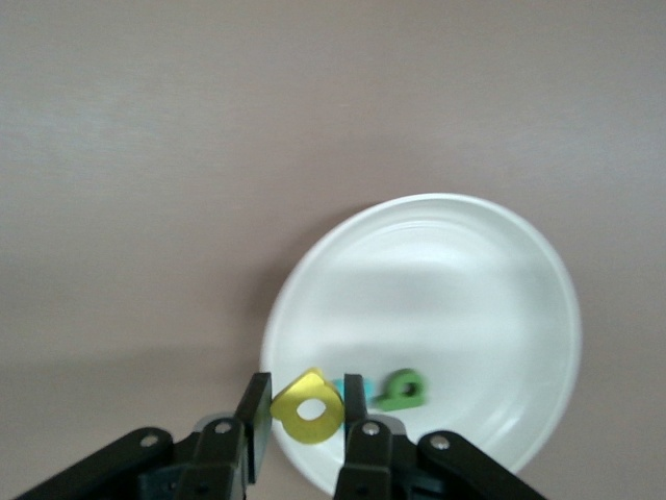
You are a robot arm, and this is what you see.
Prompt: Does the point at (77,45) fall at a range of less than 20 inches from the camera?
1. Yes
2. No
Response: 1.

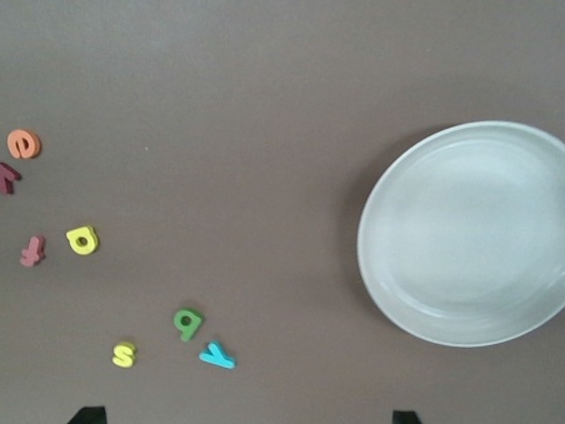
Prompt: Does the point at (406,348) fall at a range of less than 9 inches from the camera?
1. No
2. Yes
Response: 1.

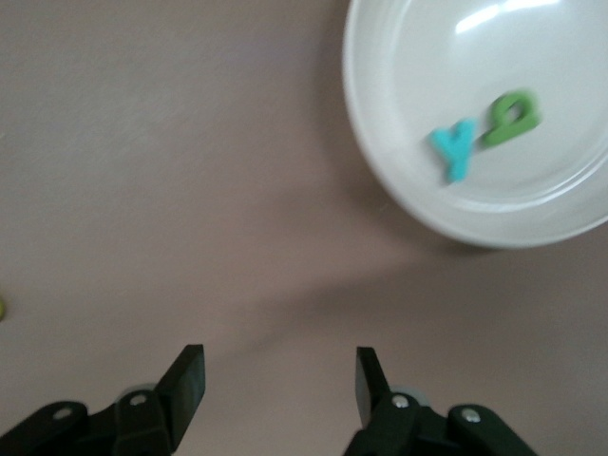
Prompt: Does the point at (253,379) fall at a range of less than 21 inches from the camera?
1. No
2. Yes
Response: 2.

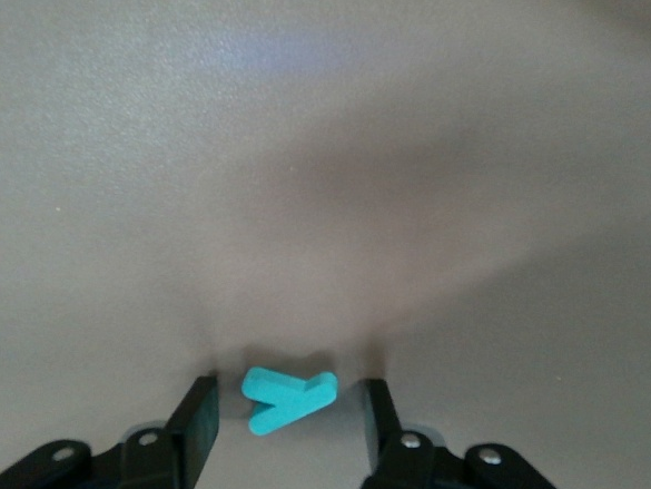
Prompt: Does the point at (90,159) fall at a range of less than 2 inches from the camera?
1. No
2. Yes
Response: 1.

